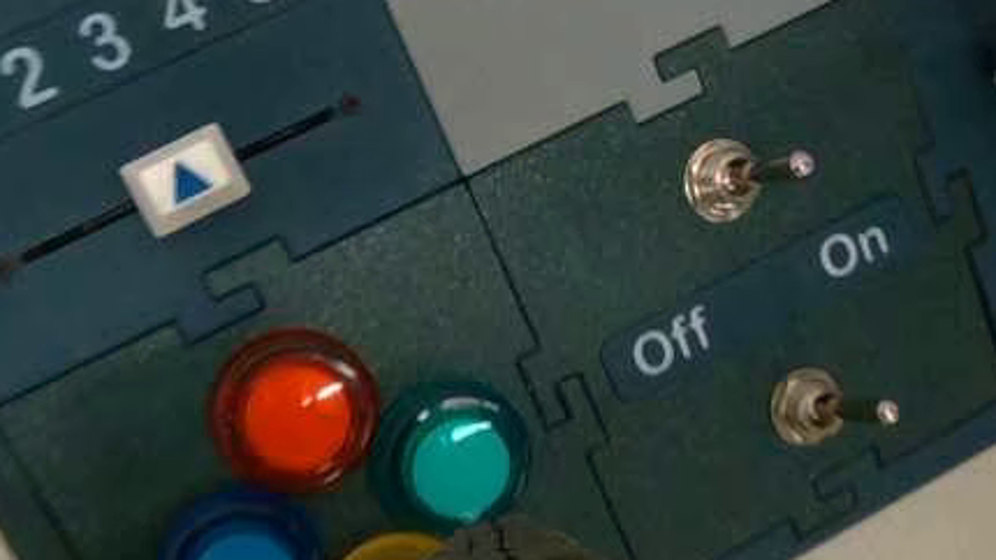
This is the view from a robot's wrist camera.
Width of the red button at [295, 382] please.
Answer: Around 3.0 centimeters, I'd say.
